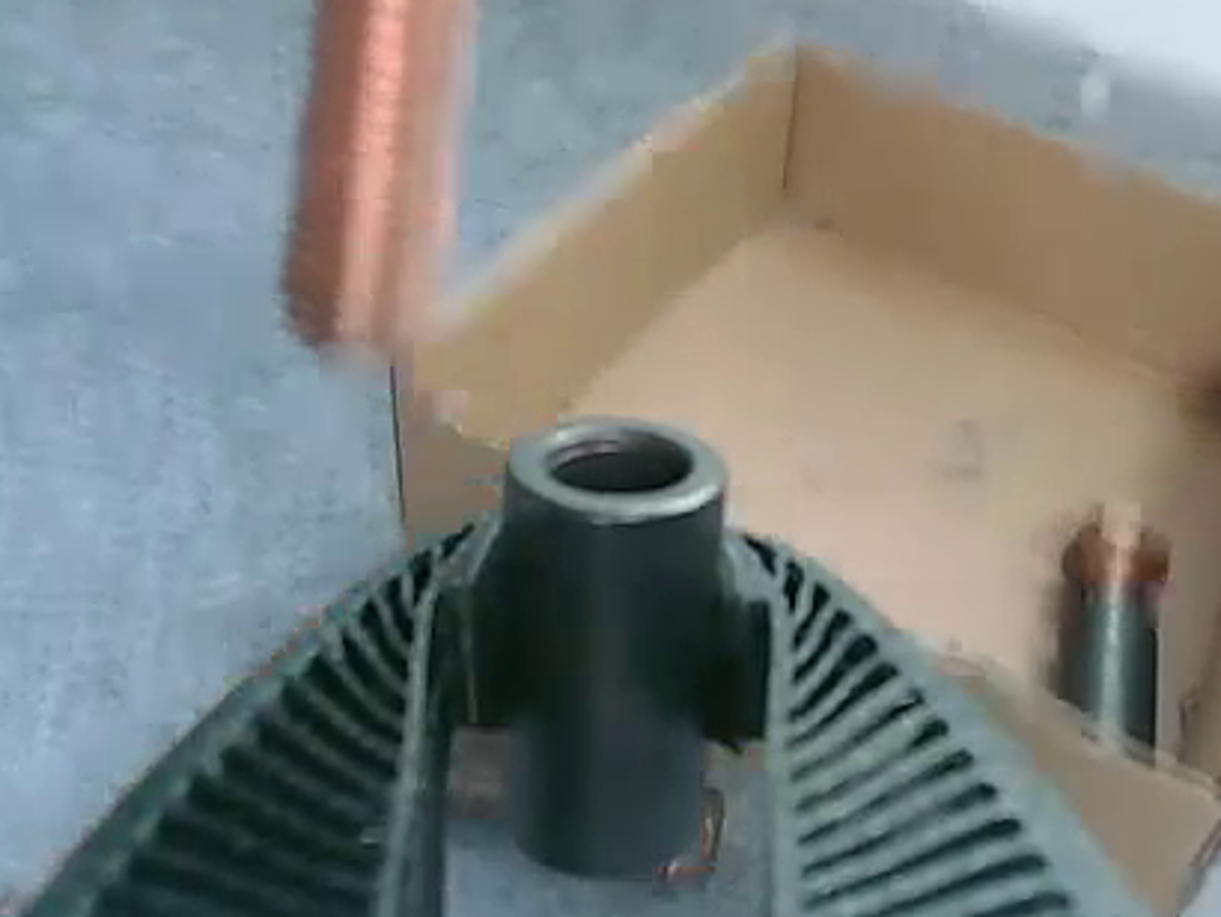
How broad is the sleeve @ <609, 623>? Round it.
That'd be about 1 in.

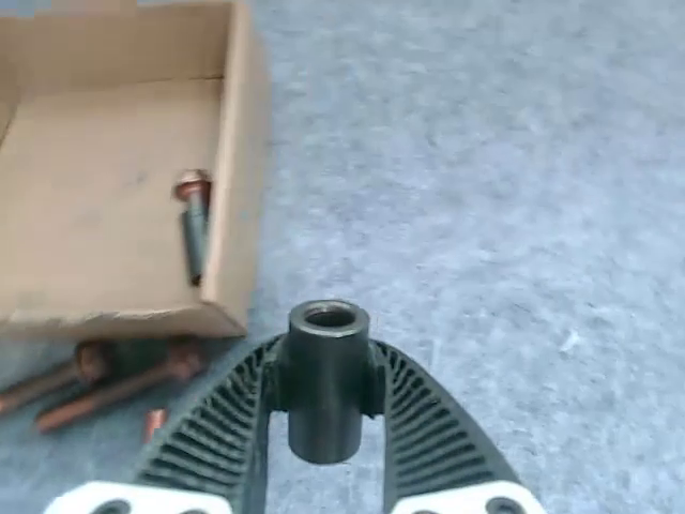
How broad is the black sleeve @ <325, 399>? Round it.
That'd be about 1 in.

